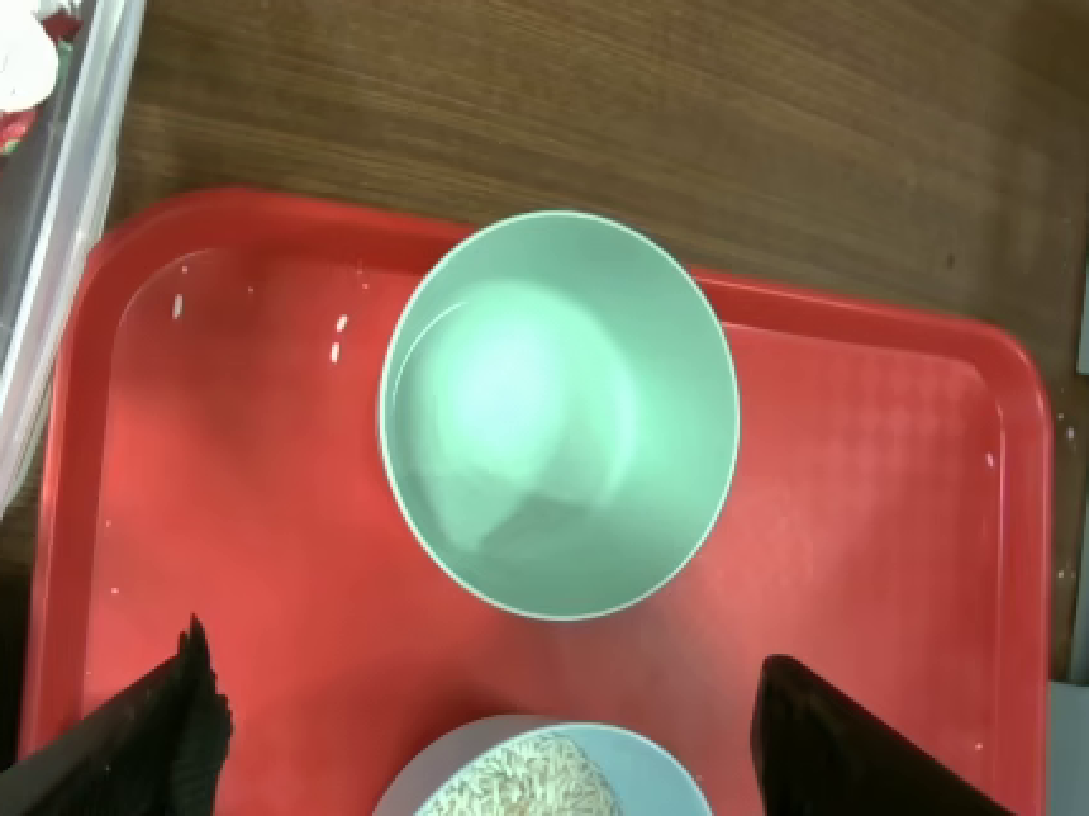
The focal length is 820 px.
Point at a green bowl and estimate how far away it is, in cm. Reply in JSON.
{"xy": [558, 376], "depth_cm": 29.3}
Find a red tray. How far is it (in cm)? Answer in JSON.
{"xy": [221, 520], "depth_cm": 24.7}
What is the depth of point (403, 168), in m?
0.277
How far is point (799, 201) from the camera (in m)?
0.344
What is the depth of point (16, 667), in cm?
22.6
